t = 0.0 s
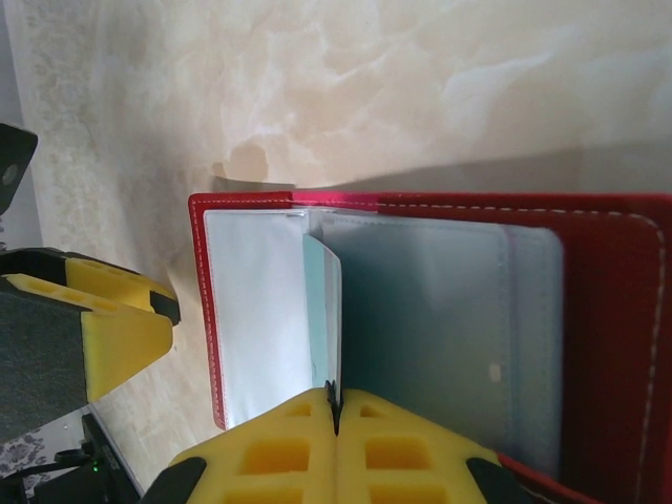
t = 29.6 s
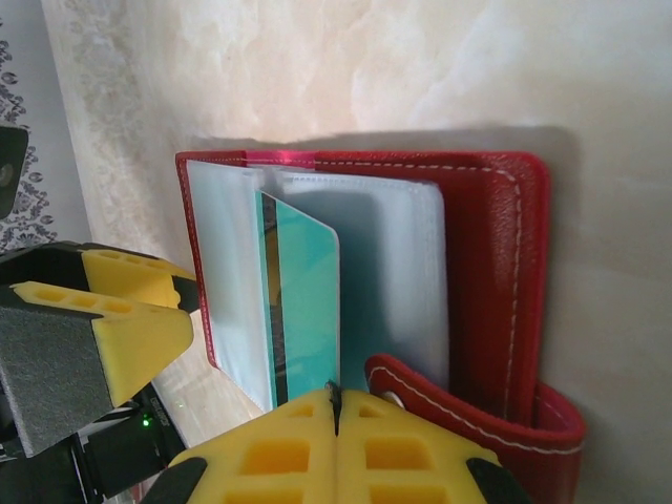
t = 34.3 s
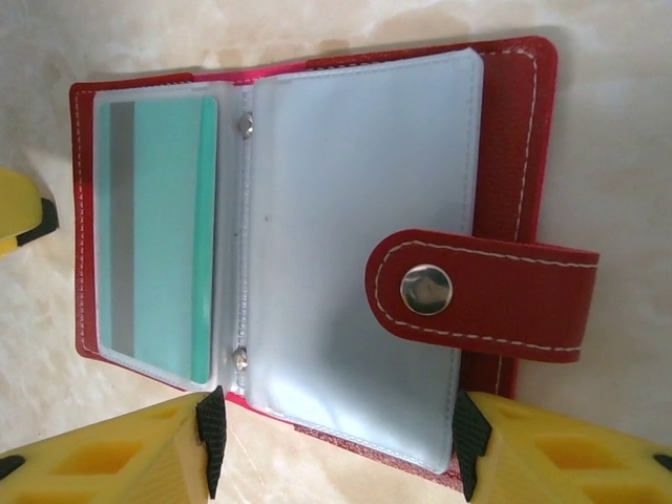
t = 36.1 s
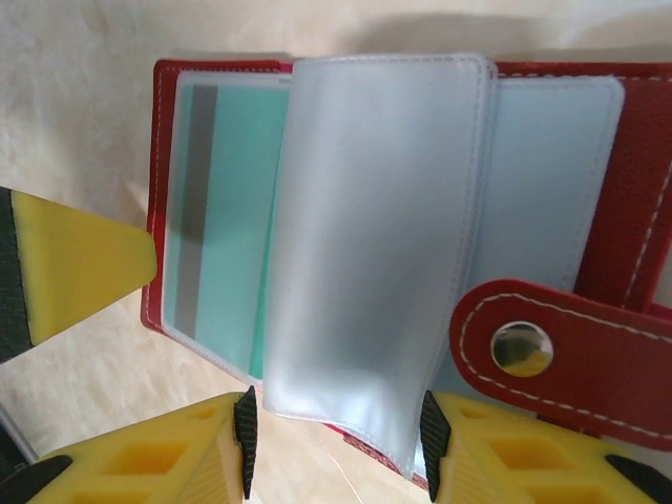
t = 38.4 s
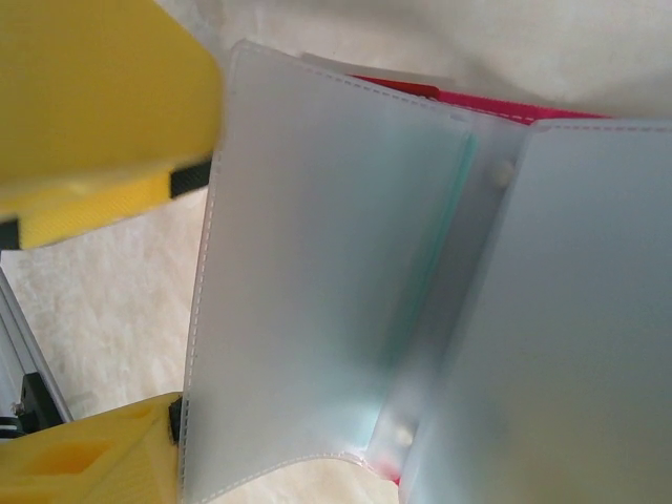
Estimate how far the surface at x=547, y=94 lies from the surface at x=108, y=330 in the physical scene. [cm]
26.0 cm
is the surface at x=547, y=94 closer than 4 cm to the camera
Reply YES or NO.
NO
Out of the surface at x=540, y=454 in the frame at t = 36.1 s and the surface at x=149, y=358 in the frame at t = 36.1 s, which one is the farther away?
the surface at x=149, y=358 in the frame at t = 36.1 s
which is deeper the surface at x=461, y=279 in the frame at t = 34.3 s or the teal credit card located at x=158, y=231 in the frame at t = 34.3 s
the teal credit card located at x=158, y=231 in the frame at t = 34.3 s
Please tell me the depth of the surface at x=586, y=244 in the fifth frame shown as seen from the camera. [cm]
7.8 cm
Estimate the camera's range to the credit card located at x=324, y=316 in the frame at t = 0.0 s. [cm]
11.9 cm
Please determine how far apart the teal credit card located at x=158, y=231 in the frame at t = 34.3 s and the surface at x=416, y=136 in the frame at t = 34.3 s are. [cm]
8.7 cm
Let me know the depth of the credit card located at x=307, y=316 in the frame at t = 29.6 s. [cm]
10.5 cm
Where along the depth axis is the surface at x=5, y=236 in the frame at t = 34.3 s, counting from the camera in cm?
11.9 cm
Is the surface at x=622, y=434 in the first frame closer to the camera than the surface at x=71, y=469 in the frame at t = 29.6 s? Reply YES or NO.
YES
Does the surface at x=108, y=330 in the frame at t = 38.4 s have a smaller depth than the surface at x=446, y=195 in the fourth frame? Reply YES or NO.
NO
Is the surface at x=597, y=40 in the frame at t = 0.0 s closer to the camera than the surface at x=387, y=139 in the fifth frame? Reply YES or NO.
YES
